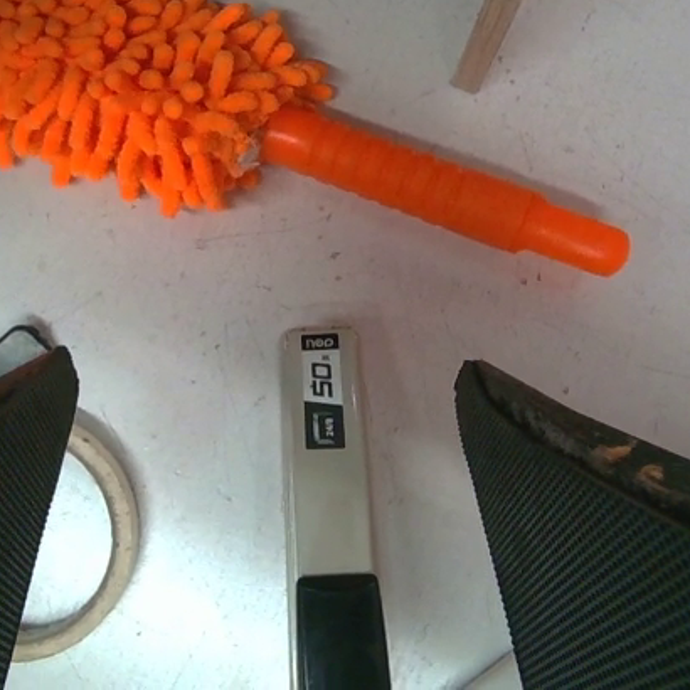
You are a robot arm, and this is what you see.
Question: Work out how long the smooth orange handle @ (470,202) is. [cm] Leave out the unit.
Answer: 13.9

Question: the depth at the smooth orange handle @ (470,202)? [cm] Leave out the unit.
Answer: 24.1

Question: How far should the jaws open to grab the smooth orange handle @ (470,202)? [cm] Leave out the unit.
Answer: 2.3

